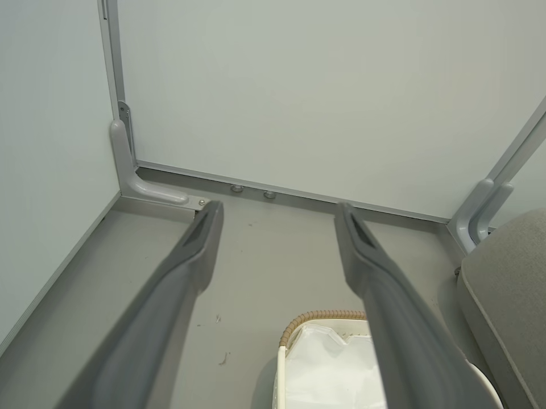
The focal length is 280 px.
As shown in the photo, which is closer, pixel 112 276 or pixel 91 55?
pixel 91 55

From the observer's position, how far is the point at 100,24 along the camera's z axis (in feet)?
1.404

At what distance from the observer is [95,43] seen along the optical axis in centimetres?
42.8

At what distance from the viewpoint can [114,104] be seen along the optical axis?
53.0 centimetres

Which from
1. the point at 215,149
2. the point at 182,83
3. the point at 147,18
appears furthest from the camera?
the point at 215,149

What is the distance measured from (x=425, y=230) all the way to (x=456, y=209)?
0.120 m

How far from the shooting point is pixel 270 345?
531 millimetres

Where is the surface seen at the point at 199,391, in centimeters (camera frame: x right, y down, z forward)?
(-12.0, 30.6, 45.2)

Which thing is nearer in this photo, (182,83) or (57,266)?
(57,266)

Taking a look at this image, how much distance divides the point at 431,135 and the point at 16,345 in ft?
3.076

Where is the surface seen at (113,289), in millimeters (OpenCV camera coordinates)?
(-318, 170, 547)

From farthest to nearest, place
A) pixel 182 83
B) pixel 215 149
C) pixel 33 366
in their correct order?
1. pixel 215 149
2. pixel 182 83
3. pixel 33 366

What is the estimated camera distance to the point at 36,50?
318 mm

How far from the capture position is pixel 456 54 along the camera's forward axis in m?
0.558

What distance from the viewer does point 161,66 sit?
583 mm

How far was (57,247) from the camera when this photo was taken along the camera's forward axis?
0.446 metres

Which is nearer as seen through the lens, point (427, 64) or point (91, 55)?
point (91, 55)

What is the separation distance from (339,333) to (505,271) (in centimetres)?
34.2

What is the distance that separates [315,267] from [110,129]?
548mm

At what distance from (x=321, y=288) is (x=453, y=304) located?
13.56 inches

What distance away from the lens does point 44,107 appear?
0.354 m

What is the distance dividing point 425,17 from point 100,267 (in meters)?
0.829

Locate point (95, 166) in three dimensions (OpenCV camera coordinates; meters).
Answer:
(-0.336, -0.072, 0.514)
